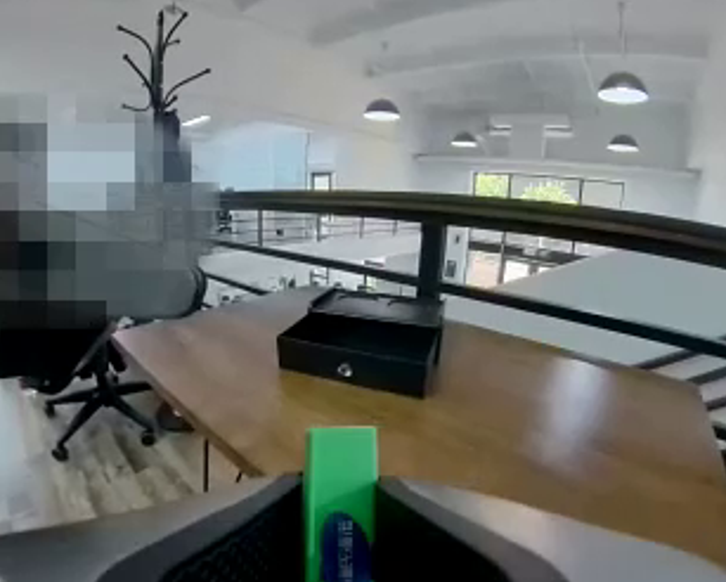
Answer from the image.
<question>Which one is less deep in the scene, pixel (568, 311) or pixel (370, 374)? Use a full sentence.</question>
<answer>For pixel (568, 311) versus pixel (370, 374), closer to the camera is pixel (370, 374).</answer>
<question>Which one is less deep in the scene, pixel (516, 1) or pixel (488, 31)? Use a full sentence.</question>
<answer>For pixel (516, 1) versus pixel (488, 31), closer to the camera is pixel (516, 1).</answer>
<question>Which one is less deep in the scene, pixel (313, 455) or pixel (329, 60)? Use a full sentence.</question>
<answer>For pixel (313, 455) versus pixel (329, 60), closer to the camera is pixel (313, 455).</answer>
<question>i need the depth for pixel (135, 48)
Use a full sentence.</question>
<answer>Looking through the camera, pixel (135, 48) is about 301 cm away.</answer>
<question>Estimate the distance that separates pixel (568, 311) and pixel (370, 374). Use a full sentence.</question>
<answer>The actual distance between pixel (568, 311) and pixel (370, 374) is close to 52 cm.</answer>
